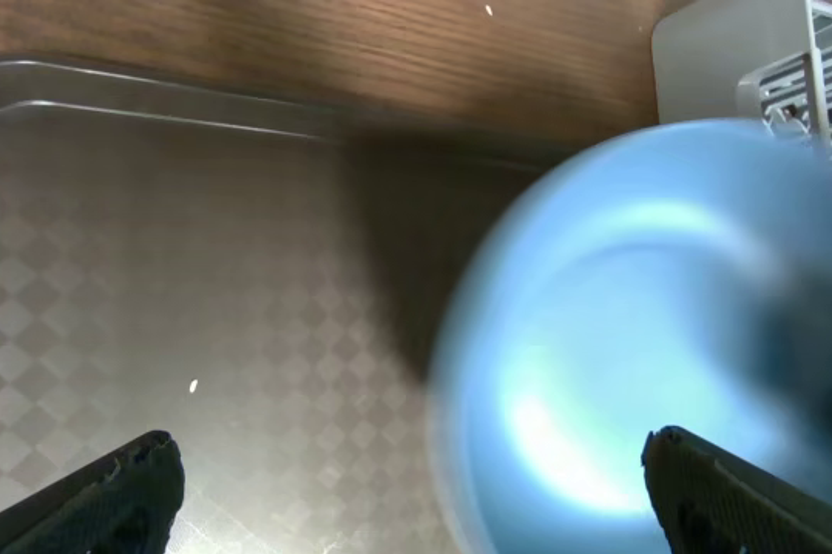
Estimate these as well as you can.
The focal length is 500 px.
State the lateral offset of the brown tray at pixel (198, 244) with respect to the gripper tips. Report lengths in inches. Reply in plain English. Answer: The lateral shift required before the jaws line up with the brown tray is 3.9 inches left.
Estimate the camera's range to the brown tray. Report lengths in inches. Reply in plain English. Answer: In this image, the depth of the brown tray is roughly 9.2 inches.
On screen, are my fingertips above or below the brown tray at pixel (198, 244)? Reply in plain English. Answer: In the frame, the fingertips are below the brown tray at pixel (198, 244).
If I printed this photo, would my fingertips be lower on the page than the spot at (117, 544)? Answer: No.
